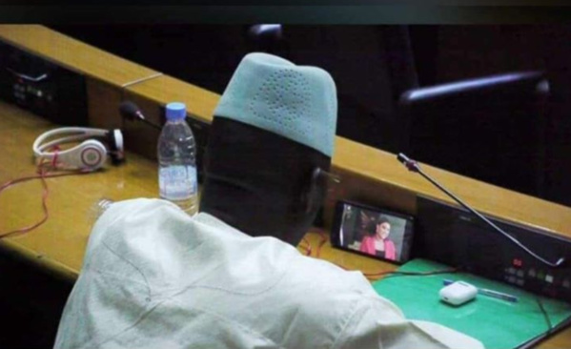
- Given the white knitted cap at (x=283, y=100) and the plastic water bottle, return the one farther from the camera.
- The plastic water bottle
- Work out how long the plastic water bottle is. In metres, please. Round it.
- 0.2 m
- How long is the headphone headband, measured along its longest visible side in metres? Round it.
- 0.2 m
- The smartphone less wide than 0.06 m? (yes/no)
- No
